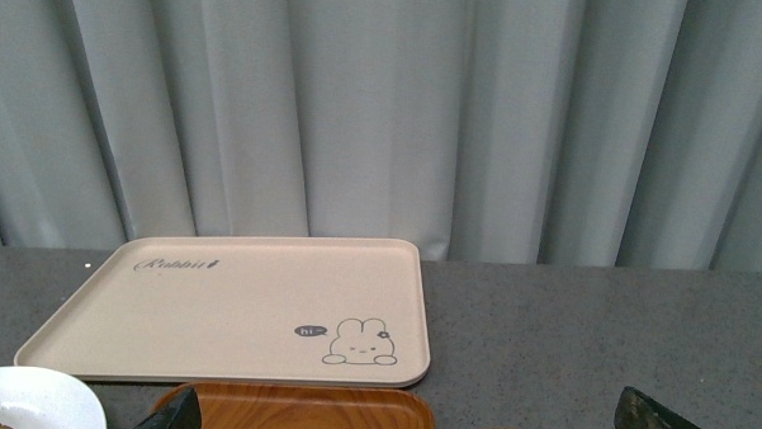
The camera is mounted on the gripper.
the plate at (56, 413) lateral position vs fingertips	Left: 23.8 cm.
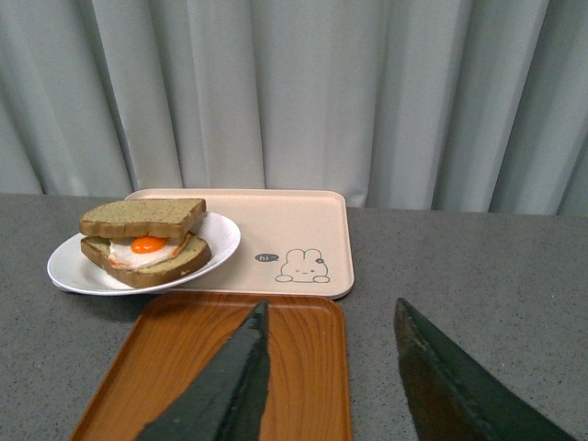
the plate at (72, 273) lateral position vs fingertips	Left: 28.4 cm.
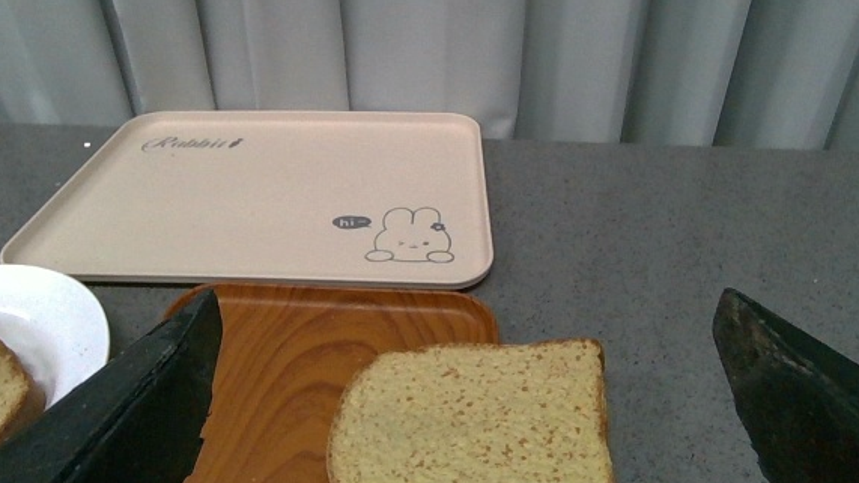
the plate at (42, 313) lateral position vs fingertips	Left: 24.6 cm.
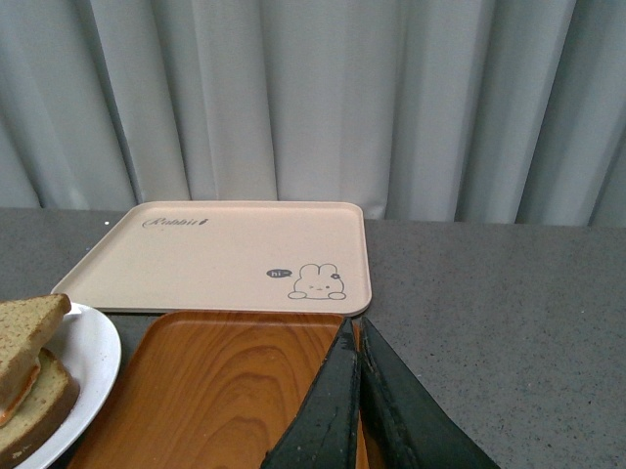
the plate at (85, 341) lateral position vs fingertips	Left: 23.0 cm.
